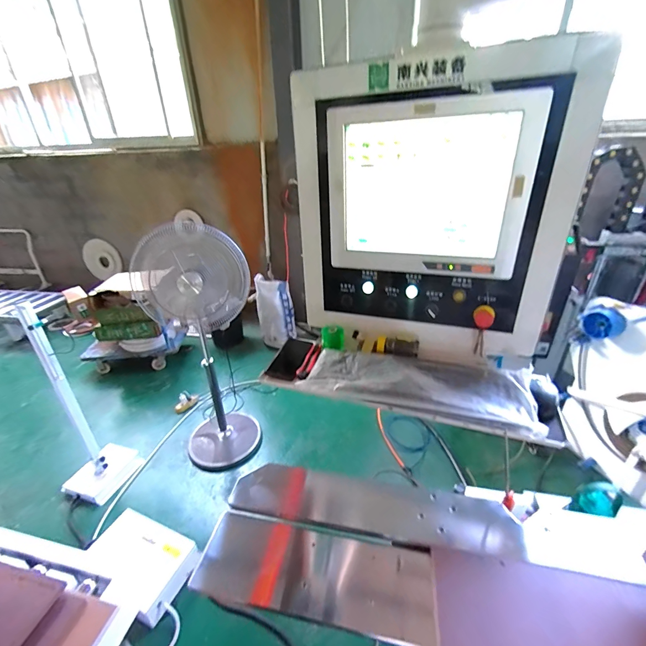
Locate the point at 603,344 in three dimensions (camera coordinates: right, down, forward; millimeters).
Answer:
(1278, 99, 1515)

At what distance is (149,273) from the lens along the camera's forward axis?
235.7 cm

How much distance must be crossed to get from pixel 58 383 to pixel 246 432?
0.958m

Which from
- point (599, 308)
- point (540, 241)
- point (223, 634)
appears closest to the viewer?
point (540, 241)

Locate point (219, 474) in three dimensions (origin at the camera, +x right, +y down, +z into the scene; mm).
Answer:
(-567, 830, 1819)

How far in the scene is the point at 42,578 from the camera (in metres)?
0.804

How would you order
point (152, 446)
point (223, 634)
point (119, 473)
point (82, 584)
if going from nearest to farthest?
point (82, 584), point (223, 634), point (119, 473), point (152, 446)

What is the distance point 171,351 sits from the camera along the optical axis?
2538 mm

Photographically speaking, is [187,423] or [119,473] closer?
[119,473]

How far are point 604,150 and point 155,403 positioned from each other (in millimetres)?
2953

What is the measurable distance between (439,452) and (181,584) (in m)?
1.367

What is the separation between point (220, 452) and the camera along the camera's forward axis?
191.5 centimetres

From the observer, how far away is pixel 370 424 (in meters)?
2.050

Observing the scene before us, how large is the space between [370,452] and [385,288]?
134.0 centimetres

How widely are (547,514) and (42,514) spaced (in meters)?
2.081

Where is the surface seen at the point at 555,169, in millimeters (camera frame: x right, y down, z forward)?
(440, -291, 630)

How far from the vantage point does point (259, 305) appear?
2823 mm

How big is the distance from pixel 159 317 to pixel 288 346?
70.23 inches

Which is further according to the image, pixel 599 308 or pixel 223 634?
pixel 599 308

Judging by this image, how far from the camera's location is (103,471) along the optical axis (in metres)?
1.694

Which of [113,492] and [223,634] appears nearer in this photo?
[223,634]

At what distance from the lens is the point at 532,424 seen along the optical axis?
61.1 centimetres

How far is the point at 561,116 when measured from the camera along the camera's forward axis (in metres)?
0.594
